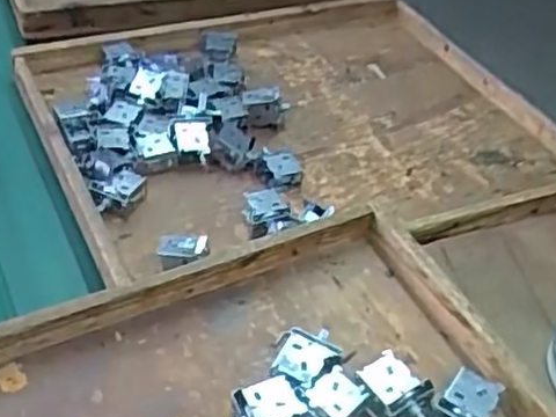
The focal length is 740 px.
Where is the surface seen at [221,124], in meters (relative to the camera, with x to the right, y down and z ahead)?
(-0.052, -0.078, 0.689)

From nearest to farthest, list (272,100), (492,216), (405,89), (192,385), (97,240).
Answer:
(192,385) < (97,240) < (492,216) < (272,100) < (405,89)

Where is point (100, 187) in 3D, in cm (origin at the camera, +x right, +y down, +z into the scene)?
(-15.3, -1.8, 63.6)

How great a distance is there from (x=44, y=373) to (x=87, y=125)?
0.260 metres

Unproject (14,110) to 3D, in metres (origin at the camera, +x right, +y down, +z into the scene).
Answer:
(-0.272, -0.101, 0.759)

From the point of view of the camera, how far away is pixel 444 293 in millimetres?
526

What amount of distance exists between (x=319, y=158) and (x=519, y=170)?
0.194 m

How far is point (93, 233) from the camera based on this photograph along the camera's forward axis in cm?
59.2

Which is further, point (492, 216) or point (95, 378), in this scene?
point (492, 216)

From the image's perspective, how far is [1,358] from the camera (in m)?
0.493

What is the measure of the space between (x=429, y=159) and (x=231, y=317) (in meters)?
0.293

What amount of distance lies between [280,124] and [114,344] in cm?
31.0

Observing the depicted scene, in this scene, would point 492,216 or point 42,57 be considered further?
point 42,57

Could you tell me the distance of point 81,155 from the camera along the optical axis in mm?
666

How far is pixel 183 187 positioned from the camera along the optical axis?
671 mm

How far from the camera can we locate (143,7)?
32.85 inches

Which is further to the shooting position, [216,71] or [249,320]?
[216,71]

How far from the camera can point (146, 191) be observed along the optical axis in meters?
0.662

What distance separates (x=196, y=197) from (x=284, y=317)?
6.71 inches

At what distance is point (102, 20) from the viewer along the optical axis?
2.685 feet

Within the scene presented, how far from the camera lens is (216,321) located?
1.751ft

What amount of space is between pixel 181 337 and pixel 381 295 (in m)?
0.150

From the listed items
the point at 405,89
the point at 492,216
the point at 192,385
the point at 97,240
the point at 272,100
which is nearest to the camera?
the point at 192,385
